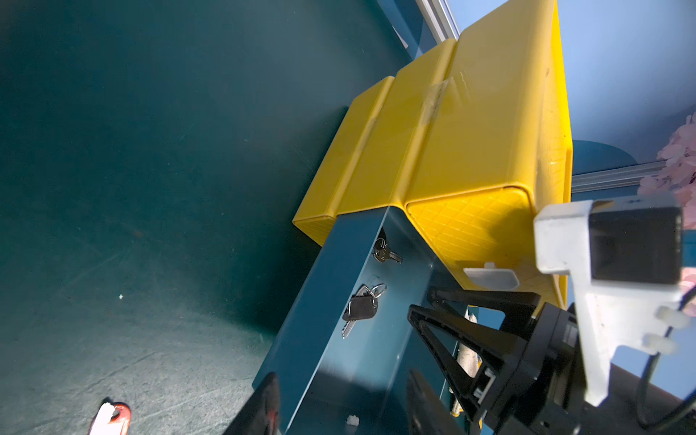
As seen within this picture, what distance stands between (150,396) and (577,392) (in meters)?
0.28

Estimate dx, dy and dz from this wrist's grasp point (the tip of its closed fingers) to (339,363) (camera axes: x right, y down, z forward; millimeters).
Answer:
(-5, 76, 155)

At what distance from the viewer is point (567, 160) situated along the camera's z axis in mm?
273

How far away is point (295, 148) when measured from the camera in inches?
11.21

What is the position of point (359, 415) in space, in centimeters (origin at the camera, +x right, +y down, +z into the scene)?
(1.7, 18.7, 26.4)

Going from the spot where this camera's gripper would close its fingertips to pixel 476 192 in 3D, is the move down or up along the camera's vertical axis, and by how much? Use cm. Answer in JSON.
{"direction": "up", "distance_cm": 7.1}

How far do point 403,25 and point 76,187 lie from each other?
1.614ft

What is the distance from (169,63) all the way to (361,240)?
8.35 inches

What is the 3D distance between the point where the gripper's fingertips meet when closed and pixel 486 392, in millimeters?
100

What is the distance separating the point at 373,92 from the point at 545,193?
8.22 inches

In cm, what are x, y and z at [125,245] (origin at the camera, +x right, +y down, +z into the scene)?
(-16.4, 1.0, 18.3)

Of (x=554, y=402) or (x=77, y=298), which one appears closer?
(x=554, y=402)

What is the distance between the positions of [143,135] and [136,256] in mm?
88

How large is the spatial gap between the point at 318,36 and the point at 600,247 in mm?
347

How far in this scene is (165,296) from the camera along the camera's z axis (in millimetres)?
198

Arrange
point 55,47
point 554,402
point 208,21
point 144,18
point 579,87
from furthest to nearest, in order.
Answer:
1. point 579,87
2. point 208,21
3. point 144,18
4. point 55,47
5. point 554,402

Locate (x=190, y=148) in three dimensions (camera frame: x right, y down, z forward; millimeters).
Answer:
(-134, -68, 212)

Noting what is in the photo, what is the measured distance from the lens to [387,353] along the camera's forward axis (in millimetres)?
292

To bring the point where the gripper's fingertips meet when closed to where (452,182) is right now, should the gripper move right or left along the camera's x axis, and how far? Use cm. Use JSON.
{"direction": "right", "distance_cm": 6.6}

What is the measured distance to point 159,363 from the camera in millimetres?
195

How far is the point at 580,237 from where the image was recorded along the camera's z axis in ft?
0.35

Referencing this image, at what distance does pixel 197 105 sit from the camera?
0.22m

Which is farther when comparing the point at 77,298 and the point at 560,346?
the point at 77,298

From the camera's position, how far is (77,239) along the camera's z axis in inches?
6.54

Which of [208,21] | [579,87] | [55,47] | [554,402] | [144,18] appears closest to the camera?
[554,402]

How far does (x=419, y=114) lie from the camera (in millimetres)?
206

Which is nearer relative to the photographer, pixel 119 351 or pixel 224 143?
pixel 119 351
